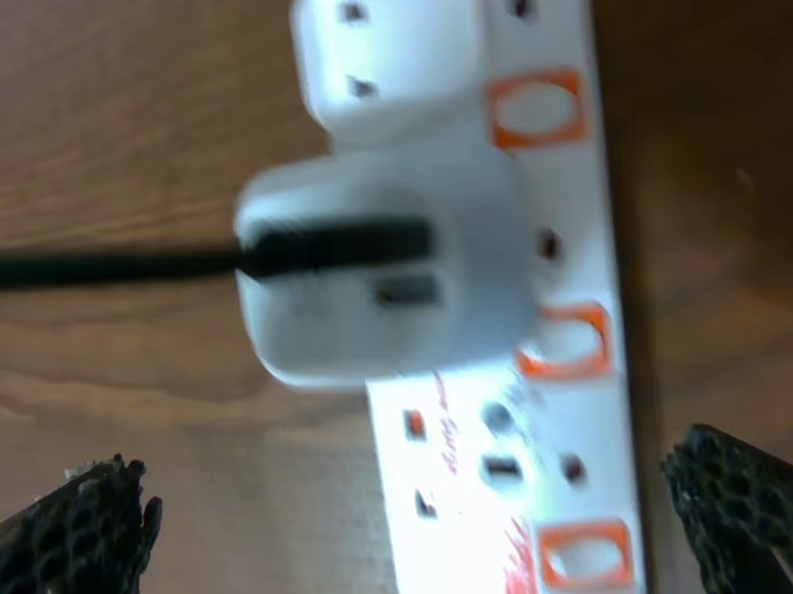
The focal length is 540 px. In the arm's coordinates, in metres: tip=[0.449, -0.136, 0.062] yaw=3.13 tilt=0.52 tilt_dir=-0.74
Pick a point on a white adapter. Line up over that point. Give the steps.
White adapter: pixel (349, 327)
Going straight down, the gripper lands at: (462, 412)
Offset right in the image ≈ -0.016 m
Offset up in the image ≈ 0.026 m
Image right, in the arm's axes = (cos(yaw), sin(yaw)) = (cos(3.13), sin(3.13)) = (-1.000, 0.012)
Image up, in the arm's axes = (-sin(yaw), cos(yaw)) = (-0.012, -1.000)
Move = offset right × image right + offset up × image up = -0.016 × (-1.000, 0.012) + 0.026 × (-0.012, -1.000) = (0.016, -0.026) m
Goal = tip + move = (0.449, -0.136) + (0.016, -0.026) = (0.465, -0.162) m
Distance to move = √(0.016² + (-0.026)²) = 0.031 m
Lined up to begin with (within 0.02 m)? 0.031 ≥ 0.02, so no
